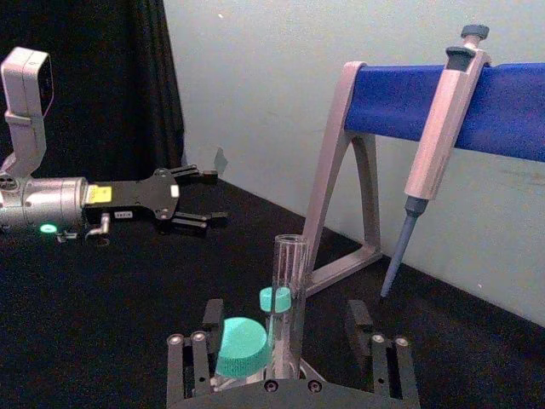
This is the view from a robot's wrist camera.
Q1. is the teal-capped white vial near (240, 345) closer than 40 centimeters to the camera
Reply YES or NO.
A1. YES

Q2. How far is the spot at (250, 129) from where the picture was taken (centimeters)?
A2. Roughly 72.4 centimeters

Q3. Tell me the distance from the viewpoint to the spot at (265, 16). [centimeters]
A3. Roughly 60.0 centimeters

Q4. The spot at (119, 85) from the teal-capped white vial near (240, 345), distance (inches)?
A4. Roughly 35.1 inches

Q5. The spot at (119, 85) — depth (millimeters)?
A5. Roughly 885 millimeters

